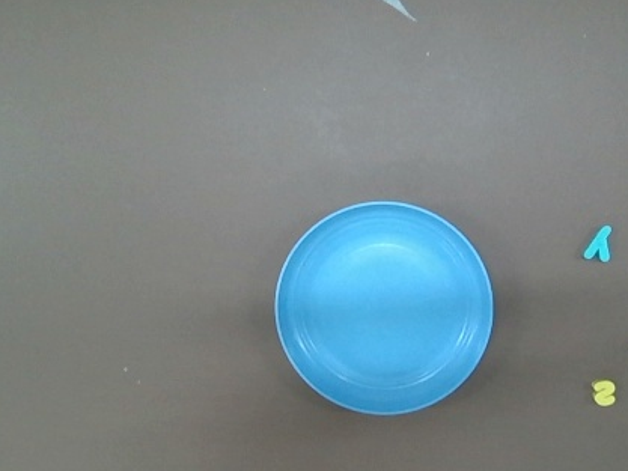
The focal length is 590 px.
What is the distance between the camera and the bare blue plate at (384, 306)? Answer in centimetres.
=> 54.1 centimetres
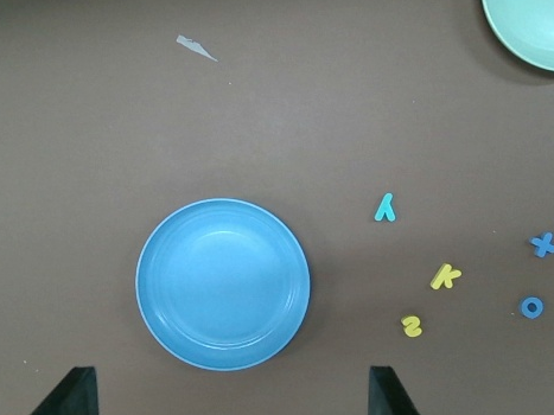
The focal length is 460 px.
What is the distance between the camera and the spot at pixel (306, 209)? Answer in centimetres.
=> 54.0 centimetres
